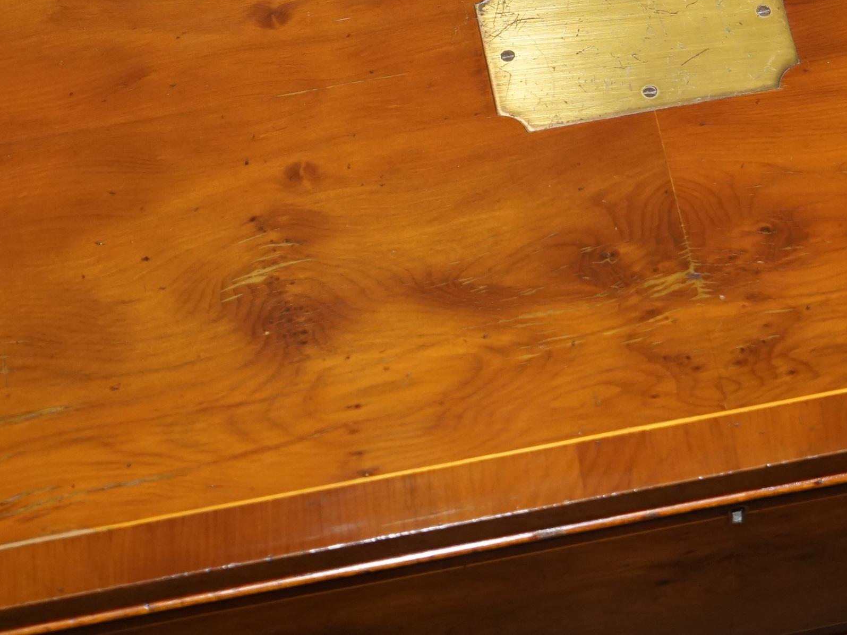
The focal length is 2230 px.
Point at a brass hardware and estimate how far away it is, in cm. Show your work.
Location: (636, 35)
Edge pixels: (485, 56), (785, 13)
Apparent span = sqrt((785 - 485)**2 + (56 - 13)**2) = 303 px
True span ~ 12.0 cm
Depth = focal length * true span / apparent span = 2230 * 12.0 / 303 = 88.3 cm
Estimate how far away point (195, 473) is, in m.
0.78
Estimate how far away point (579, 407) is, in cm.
78.9
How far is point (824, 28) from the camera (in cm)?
87.9
